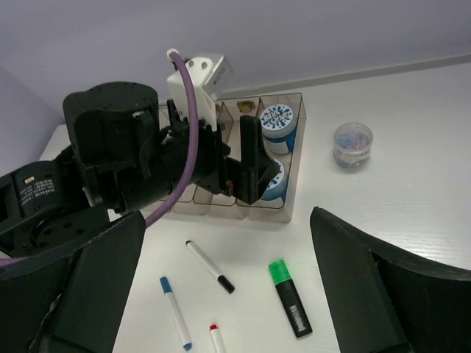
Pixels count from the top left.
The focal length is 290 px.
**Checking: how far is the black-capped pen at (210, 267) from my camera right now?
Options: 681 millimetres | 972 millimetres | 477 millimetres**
477 millimetres

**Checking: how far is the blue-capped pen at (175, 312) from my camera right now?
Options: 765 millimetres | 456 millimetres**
456 millimetres

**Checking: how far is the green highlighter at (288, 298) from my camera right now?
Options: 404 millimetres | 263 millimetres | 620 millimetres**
404 millimetres

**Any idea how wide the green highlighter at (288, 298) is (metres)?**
0.026 metres

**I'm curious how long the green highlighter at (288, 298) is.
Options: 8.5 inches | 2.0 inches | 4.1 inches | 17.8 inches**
4.1 inches

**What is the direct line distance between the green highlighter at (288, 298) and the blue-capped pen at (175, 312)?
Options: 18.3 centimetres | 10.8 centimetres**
18.3 centimetres

